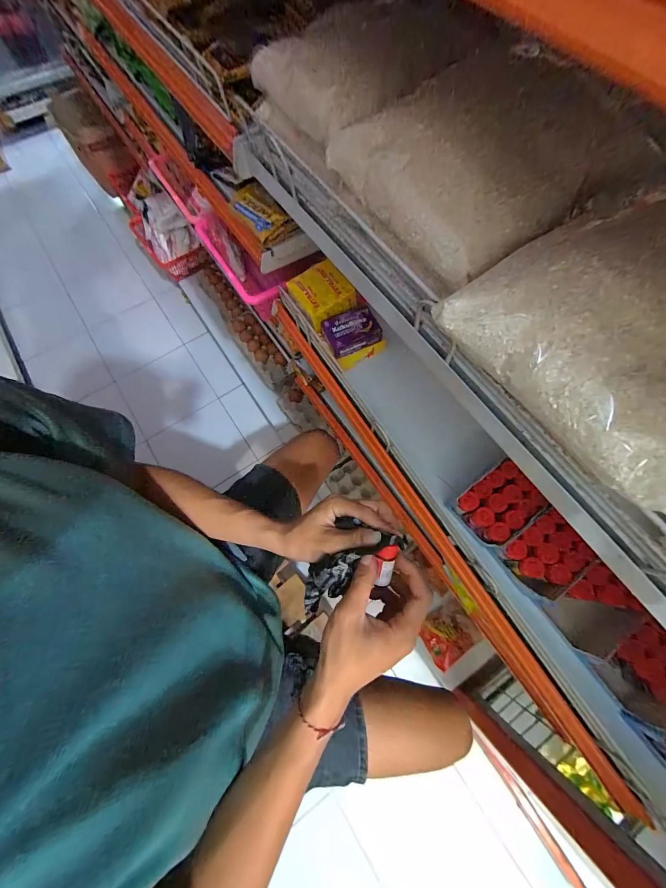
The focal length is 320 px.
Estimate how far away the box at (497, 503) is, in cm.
43.4
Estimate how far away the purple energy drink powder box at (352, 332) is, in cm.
52.4
